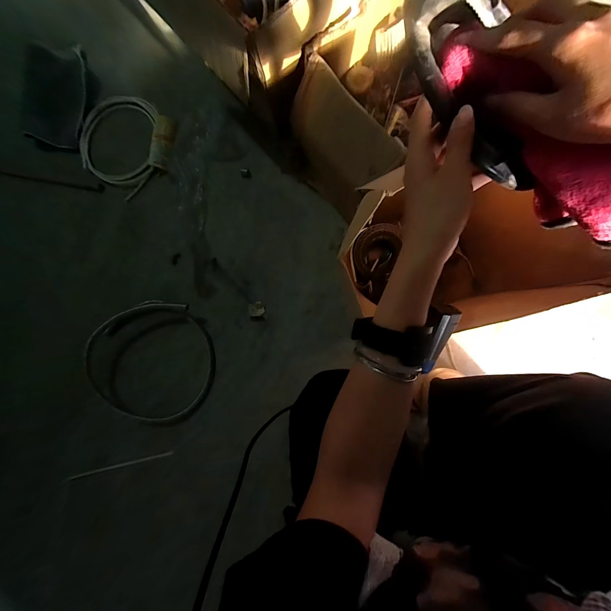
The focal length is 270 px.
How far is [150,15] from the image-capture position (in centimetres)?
81.2

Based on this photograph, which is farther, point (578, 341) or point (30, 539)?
point (30, 539)

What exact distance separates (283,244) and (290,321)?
0.196 meters

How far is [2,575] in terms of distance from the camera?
0.711m

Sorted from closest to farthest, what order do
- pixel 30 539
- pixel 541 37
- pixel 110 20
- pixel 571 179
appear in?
pixel 541 37 → pixel 571 179 → pixel 30 539 → pixel 110 20

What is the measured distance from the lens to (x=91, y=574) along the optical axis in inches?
28.21

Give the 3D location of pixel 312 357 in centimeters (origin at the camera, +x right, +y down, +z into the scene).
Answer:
(1.8, 13.3, 69.9)

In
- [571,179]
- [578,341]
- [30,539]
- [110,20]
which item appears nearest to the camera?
[571,179]

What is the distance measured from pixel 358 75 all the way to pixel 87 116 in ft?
2.618

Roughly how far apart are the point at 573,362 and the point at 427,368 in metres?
0.605

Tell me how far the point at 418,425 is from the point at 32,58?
142.3cm

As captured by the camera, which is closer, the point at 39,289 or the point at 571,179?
the point at 571,179

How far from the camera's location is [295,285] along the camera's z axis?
697 mm

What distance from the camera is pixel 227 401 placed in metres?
0.696

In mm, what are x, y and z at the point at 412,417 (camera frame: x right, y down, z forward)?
(252, 264, 643)

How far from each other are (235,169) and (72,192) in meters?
0.508

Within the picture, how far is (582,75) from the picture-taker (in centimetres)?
16.4

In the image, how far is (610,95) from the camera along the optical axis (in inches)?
6.22

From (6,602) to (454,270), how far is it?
1.350m

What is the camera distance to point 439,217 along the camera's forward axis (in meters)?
0.213

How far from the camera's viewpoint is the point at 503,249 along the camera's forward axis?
19.28 inches

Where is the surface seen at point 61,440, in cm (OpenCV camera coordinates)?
(-64.8, 35.8, 72.4)

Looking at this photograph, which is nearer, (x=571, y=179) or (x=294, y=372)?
(x=571, y=179)
